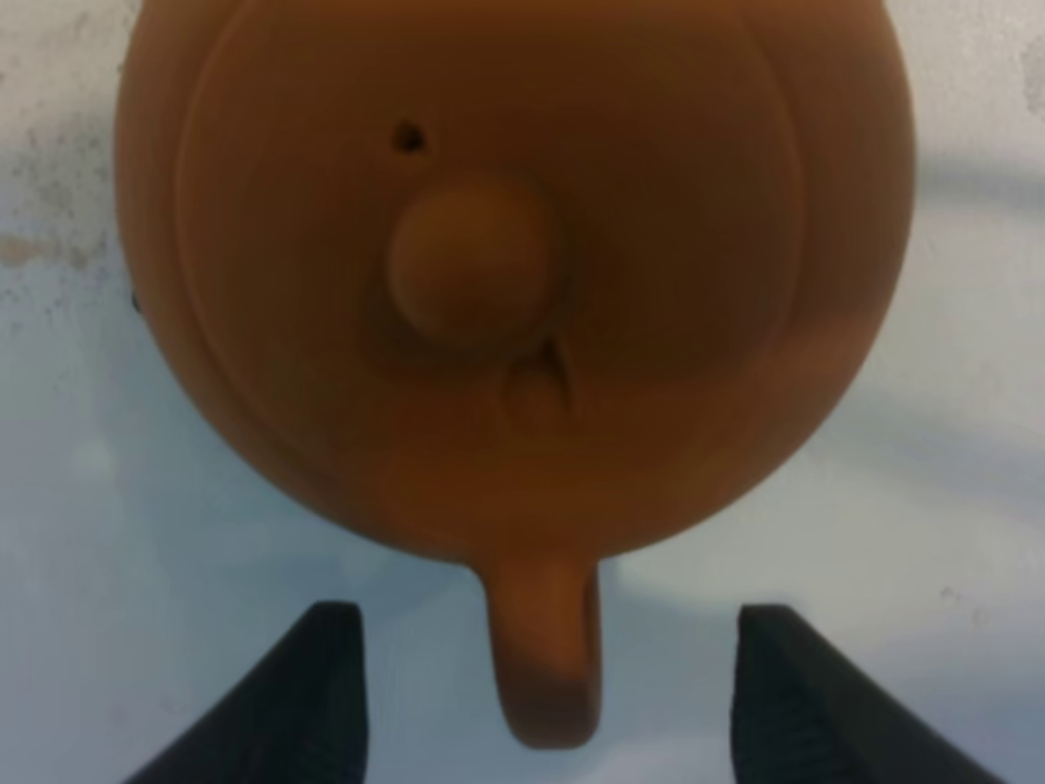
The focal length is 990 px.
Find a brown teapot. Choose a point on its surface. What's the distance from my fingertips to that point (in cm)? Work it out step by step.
Where the fingertips would meet: pixel (558, 639), depth ≈ 12.4 cm
Brown teapot: pixel (490, 247), depth ≈ 8.6 cm
Forward = object depth - fingertip depth = 8.6 - 12.4 = -3.8 cm
Right of the fingertips ≈ -0.7 cm
Down from the fingertips ≈ -4.3 cm
Total distance = √(forward² + right² + down²) = √((-3.8)² + (-0.7)² + (-4.3)²) = 5.8 cm
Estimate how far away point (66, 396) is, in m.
0.169
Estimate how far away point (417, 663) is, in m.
0.179
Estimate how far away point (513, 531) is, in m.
0.106
